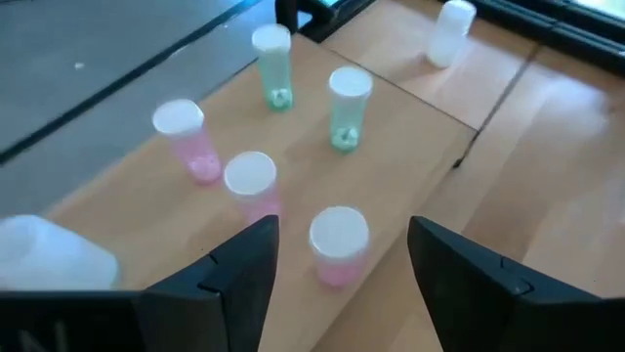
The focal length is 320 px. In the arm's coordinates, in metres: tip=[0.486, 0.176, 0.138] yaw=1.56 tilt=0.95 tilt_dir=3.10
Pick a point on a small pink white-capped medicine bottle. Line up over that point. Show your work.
Small pink white-capped medicine bottle: at (338, 247)
Where the gripper would land: (336, 264)
Offset right in the image ≈ 0.001 m
Offset up in the image ≈ 0.006 m
Image right, in the arm's axes = (cos(yaw), sin(yaw)) = (cos(1.56), sin(1.56)) = (0.011, 1.000)
Image up, in the arm's axes = (-sin(yaw), cos(yaw)) = (-1.000, 0.011)
Move = offset right · image right + offset up · image up = 0.001 · (0.011, 1.000) + 0.006 · (-1.000, 0.011) = (-0.006, 0.001) m
Target = tip + move = (0.486, 0.176) + (-0.006, 0.001) = (0.480, 0.177) m
Distance to move = √((-0.006)² + 0.001²) = 0.006 m
Lined up already (within 0.02 m)? 0.006 < 0.02, so yes
